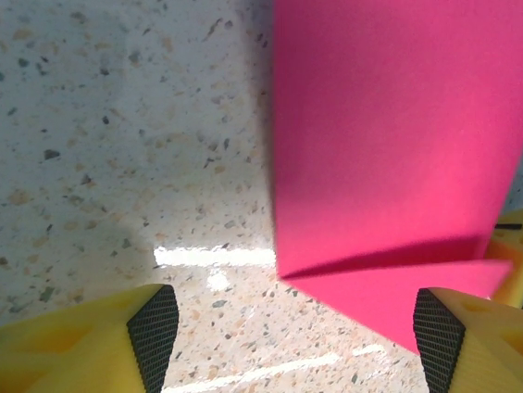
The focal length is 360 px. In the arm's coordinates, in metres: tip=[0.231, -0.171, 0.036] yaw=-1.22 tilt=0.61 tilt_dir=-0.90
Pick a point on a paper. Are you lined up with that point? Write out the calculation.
Paper: pixel (413, 63)
Where the gripper would land, going straight down: (247, 255)
Offset right in the image ≈ 0.045 m
Offset up in the image ≈ 0.060 m
Image right, in the arm's axes = (cos(yaw), sin(yaw)) = (cos(-1.22), sin(-1.22)) = (0.344, -0.939)
Image up, in the arm's axes = (-sin(yaw), cos(yaw)) = (0.939, 0.344)
Move = offset right · image right + offset up · image up = 0.045 · (0.344, -0.939) + 0.060 · (0.939, 0.344) = (0.072, -0.022) m
Goal = tip + move = (0.231, -0.171) + (0.072, -0.022) = (0.303, -0.193) m
Distance to move = √(0.072² + (-0.022)²) = 0.075 m
Lined up (within 0.02 m)? 0.075 ≥ 0.02, so no
